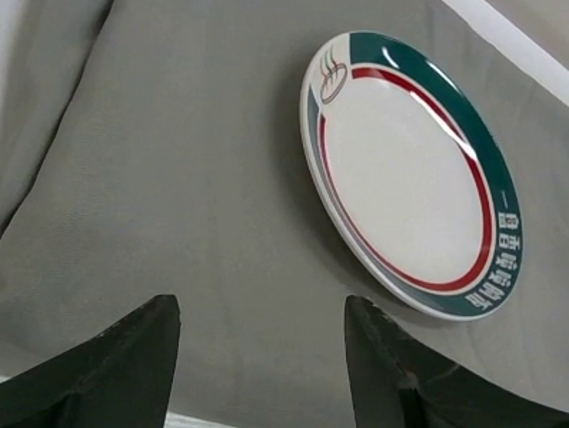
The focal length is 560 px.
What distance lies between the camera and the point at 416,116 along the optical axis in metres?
0.402

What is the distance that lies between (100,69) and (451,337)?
248 millimetres

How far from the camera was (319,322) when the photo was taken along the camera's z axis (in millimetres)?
283

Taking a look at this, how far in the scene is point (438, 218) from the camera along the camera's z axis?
374mm

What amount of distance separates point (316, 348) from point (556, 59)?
56.3 cm

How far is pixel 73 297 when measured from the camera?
0.212 m

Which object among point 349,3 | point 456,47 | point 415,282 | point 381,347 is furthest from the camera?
point 456,47

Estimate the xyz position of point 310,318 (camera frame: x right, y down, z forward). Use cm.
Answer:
(1.3, 5.3, 28.0)

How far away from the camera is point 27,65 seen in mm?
243

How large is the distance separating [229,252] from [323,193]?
60 mm

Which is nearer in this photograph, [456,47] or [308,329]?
[308,329]

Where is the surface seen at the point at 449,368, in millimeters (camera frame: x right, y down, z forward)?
(28, 26, 92)

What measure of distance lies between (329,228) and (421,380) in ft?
0.745

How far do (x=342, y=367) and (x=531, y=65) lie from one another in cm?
46.2

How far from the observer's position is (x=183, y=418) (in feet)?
0.758

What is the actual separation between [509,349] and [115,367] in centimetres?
34.0

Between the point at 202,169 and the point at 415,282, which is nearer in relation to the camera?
the point at 202,169

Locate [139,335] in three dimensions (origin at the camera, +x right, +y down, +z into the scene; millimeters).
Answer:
(-29, 24, 110)

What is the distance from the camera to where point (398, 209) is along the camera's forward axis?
13.89 inches

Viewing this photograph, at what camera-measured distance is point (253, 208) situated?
28.6cm

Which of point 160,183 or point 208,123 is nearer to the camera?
point 160,183

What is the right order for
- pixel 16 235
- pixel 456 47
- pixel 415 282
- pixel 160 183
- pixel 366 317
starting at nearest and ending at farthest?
1. pixel 366 317
2. pixel 16 235
3. pixel 160 183
4. pixel 415 282
5. pixel 456 47

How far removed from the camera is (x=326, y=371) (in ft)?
0.898
